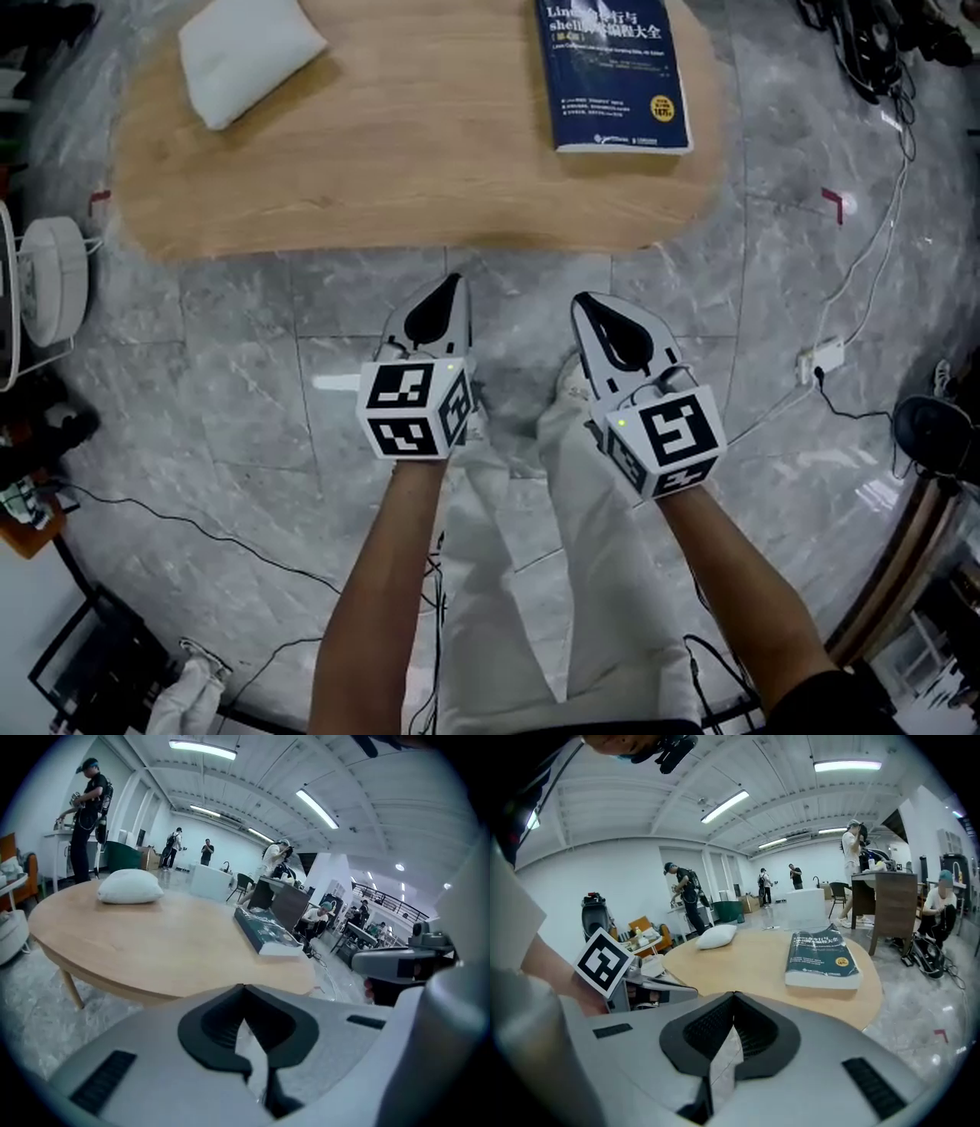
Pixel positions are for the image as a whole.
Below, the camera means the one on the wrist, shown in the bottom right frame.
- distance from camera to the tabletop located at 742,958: 0.44 m
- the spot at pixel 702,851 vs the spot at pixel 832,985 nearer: The spot at pixel 832,985
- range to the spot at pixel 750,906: 4.27 m
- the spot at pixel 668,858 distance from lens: 2.45 m
